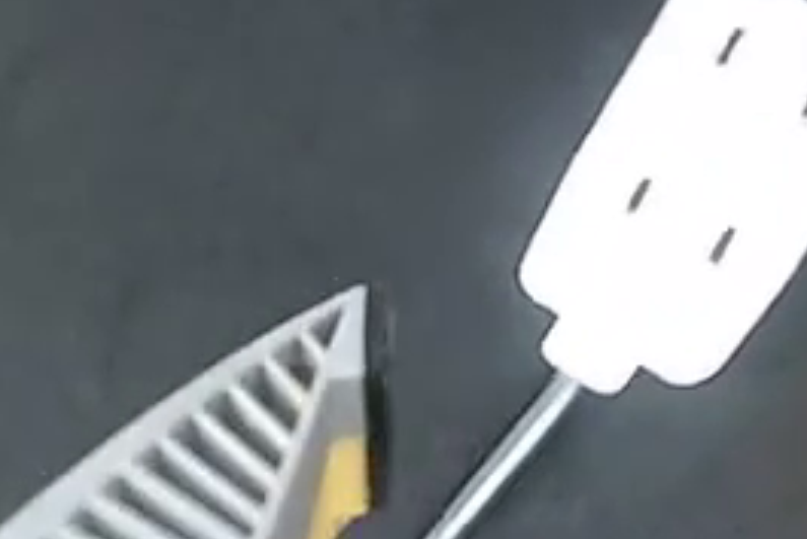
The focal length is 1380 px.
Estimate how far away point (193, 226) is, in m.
0.20
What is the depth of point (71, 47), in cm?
20.2
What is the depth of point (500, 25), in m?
0.19
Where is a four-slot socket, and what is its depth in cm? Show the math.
Position in the image: (714, 169)
Edge pixels: (588, 128), (802, 256)
Apparent size = sqrt((802 - 588)**2 + (256 - 128)**2) = 249 px
Physical size ~ 3.2 cm
Distance from the camera = focal length * physical size / apparent size = 1380 * 3.2 / 249 = 17.7 cm
